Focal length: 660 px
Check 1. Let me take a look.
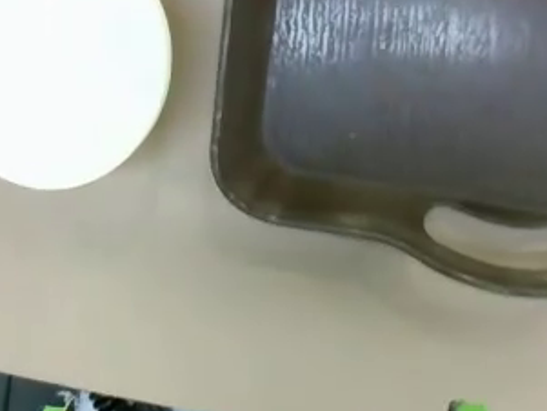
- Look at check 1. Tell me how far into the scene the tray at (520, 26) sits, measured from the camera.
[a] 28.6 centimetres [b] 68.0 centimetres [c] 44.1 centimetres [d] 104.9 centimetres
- [a] 28.6 centimetres
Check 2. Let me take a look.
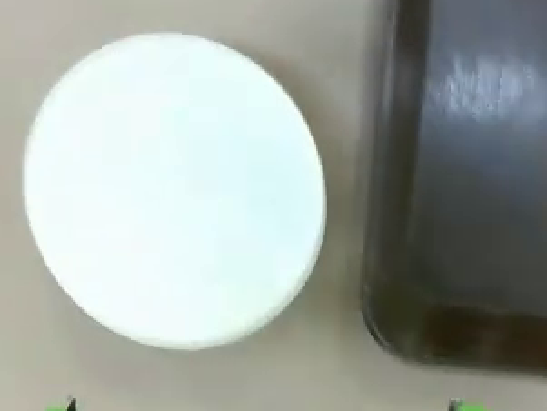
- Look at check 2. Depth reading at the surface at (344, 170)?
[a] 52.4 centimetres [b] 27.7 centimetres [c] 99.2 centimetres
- [b] 27.7 centimetres
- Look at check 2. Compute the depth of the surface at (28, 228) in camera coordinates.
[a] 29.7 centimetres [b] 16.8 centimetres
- [a] 29.7 centimetres
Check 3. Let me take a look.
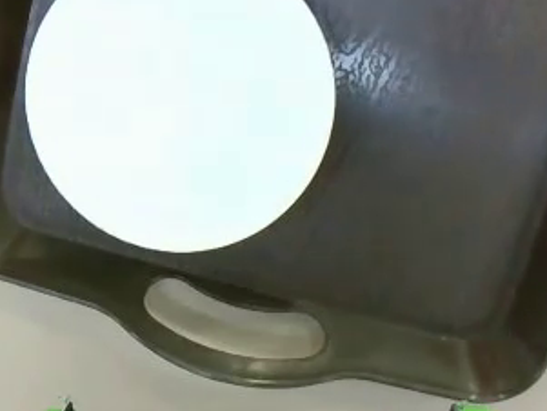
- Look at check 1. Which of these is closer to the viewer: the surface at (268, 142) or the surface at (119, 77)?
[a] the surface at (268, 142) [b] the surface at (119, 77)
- [b] the surface at (119, 77)
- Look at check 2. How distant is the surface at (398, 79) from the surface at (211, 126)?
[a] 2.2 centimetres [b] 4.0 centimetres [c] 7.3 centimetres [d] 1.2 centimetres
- [c] 7.3 centimetres
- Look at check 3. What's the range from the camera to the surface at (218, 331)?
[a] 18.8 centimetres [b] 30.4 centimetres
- [b] 30.4 centimetres
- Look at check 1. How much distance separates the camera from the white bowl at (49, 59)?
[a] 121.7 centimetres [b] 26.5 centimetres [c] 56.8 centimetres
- [b] 26.5 centimetres
